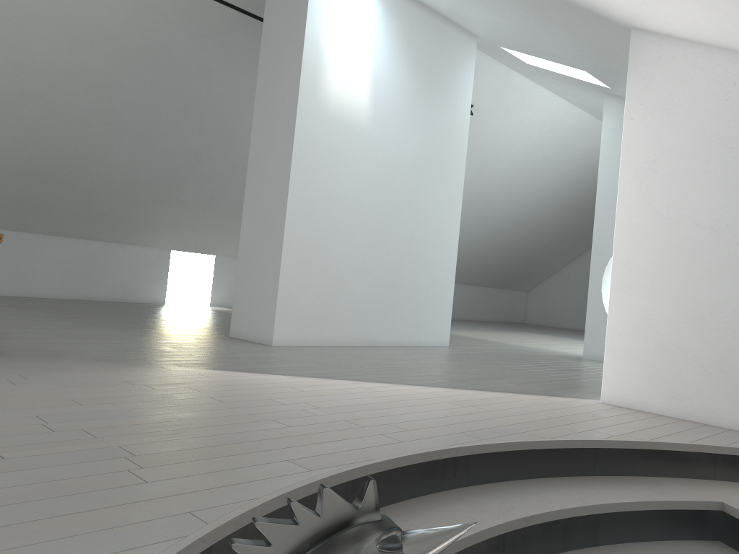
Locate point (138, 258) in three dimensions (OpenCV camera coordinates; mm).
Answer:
(-3688, 13, 10231)

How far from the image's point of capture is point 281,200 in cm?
597

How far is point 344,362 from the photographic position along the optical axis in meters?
5.16

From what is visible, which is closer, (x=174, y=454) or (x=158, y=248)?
(x=174, y=454)

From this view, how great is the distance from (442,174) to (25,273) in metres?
6.04

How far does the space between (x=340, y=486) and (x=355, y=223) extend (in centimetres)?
453

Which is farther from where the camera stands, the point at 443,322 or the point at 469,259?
the point at 469,259

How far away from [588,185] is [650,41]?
10227 mm

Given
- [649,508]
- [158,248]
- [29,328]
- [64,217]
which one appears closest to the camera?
[649,508]

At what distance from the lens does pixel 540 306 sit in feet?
60.4

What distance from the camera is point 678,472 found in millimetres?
3212

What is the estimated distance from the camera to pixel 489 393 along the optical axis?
4258 mm

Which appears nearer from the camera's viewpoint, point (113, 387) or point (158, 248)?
point (113, 387)

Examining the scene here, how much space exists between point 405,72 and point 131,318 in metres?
4.14

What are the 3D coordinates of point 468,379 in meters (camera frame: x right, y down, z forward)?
(0.75, 0.92, 4.84)

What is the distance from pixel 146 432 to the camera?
242cm

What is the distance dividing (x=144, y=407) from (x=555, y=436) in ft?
6.28

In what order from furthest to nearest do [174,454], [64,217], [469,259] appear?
[469,259] → [64,217] → [174,454]

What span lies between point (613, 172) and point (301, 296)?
4.35 meters

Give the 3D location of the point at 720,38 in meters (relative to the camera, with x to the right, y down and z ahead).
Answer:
(2.13, -1.33, 3.88)

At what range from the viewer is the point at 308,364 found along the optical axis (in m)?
4.81

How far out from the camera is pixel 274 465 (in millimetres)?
2154

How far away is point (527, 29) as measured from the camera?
614 cm
